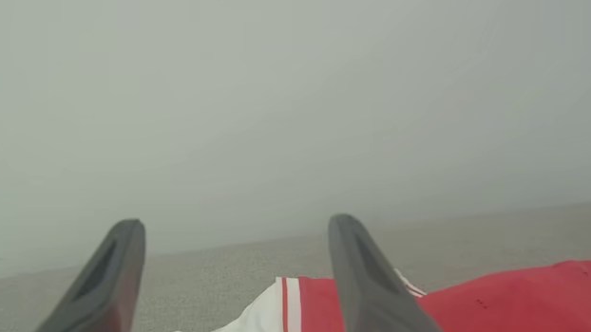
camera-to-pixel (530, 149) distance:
27.4 in
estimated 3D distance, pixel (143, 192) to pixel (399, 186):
14.2 in
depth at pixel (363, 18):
23.6 in
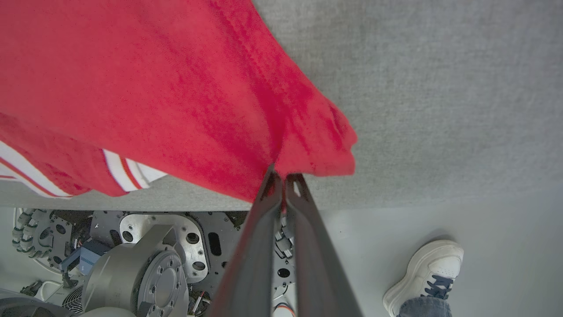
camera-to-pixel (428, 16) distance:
4.0 in
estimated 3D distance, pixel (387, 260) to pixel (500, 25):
20.9 in
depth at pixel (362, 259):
20.0 in
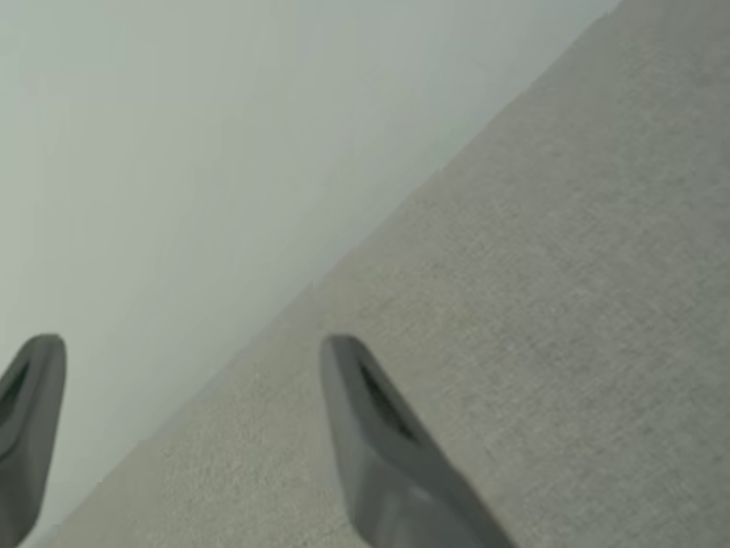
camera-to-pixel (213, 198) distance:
23.4 in
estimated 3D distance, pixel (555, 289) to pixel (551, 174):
3.2 in
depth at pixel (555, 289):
11.4 in
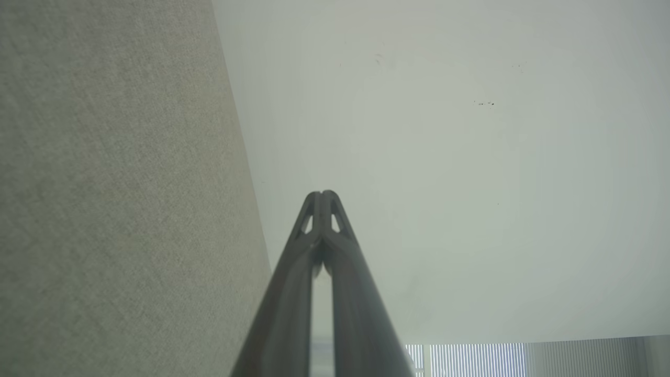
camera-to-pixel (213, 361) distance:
10.5 in
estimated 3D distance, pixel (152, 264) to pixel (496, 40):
25.2 in
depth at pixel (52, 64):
4.6 in
